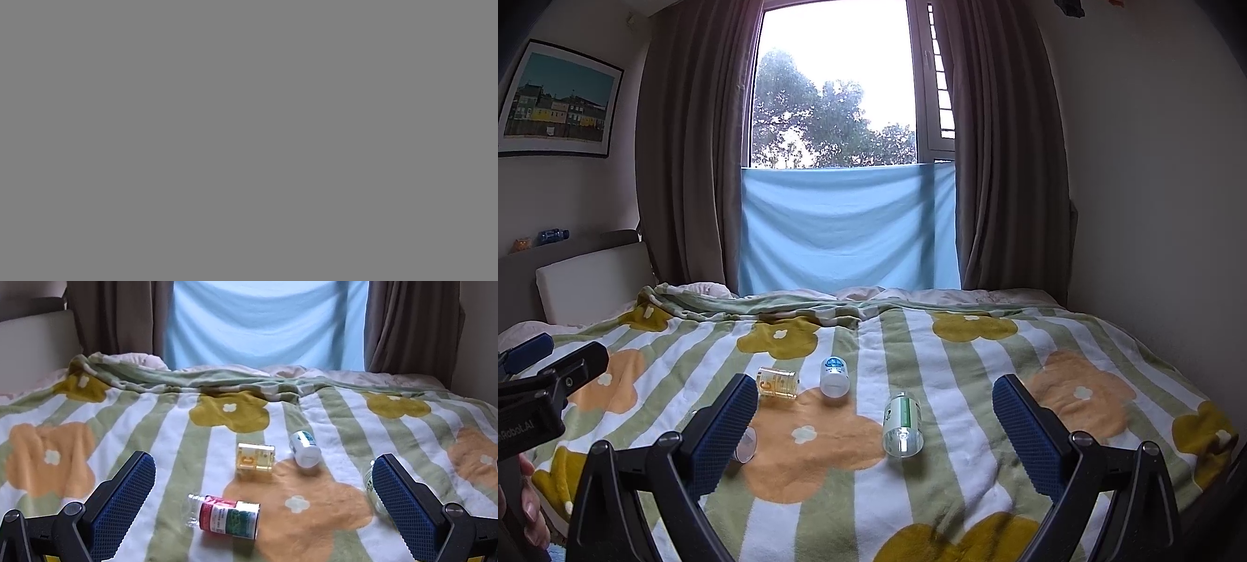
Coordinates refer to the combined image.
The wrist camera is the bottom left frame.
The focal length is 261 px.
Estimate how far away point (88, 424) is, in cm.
54.0
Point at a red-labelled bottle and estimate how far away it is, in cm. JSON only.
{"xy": [228, 516], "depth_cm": 33.0}
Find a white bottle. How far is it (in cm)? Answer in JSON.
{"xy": [304, 448], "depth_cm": 54.1}
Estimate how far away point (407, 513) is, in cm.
8.0
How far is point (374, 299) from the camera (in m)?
1.168
